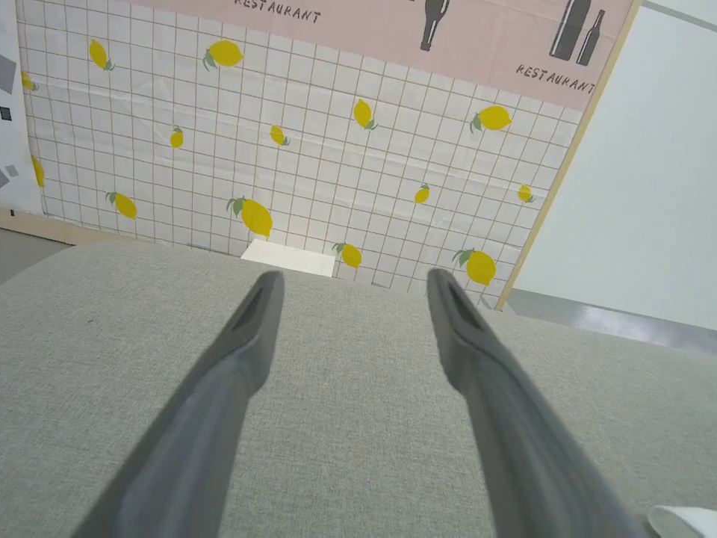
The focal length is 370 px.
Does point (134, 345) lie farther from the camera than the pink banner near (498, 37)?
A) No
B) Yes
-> A
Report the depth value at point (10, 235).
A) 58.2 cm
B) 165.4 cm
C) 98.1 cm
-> C
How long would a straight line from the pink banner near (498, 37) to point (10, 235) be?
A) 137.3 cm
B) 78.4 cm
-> A
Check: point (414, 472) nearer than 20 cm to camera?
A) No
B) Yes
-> A
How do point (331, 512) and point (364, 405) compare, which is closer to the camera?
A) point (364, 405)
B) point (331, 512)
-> B
